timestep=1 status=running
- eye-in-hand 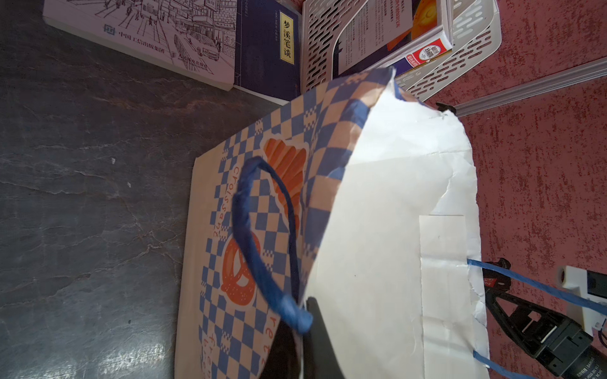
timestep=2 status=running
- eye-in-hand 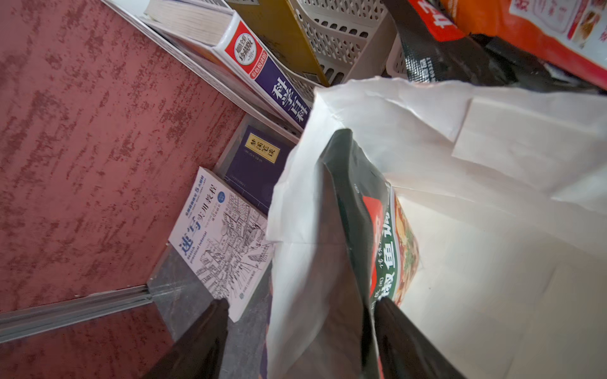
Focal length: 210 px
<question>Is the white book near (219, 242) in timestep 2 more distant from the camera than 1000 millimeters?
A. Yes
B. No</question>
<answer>B.</answer>
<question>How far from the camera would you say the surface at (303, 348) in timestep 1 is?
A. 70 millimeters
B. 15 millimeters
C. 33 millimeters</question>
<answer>A.</answer>
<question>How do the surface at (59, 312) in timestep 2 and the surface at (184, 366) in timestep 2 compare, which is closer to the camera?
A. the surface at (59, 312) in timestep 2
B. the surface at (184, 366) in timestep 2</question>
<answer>B.</answer>
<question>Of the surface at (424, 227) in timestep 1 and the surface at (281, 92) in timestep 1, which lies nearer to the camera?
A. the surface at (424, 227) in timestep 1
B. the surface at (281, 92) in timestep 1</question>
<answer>A.</answer>
